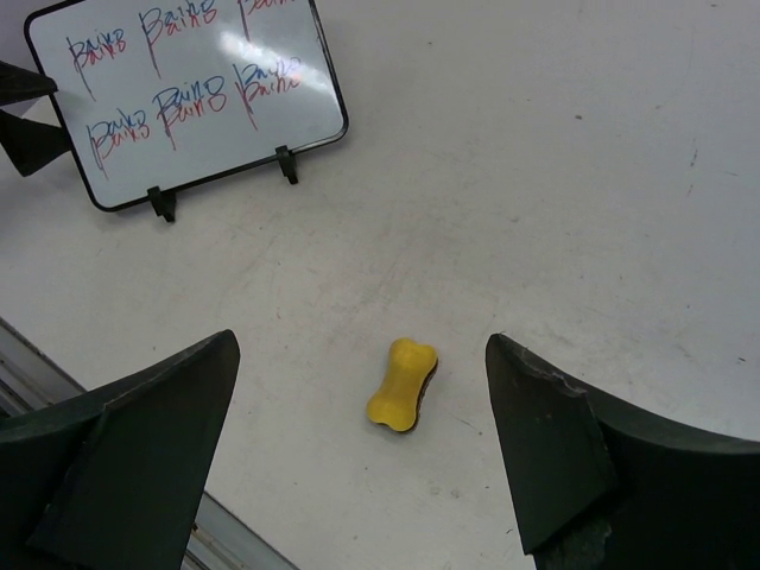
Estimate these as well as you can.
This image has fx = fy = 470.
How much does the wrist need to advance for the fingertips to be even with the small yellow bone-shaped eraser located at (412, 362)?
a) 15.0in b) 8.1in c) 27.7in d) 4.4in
d
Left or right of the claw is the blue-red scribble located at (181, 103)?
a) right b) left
b
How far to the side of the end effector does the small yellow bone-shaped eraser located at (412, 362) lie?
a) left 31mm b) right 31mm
b
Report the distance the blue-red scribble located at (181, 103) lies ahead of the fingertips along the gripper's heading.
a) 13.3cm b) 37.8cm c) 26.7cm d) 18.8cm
b
